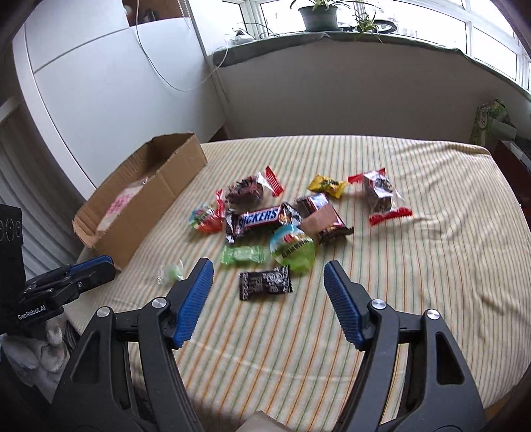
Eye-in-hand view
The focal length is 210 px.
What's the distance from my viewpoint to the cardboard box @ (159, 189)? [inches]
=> Approximately 10.9in
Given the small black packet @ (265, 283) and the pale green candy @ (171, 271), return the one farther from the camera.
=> The pale green candy
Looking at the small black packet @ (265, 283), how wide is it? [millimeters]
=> Approximately 21mm
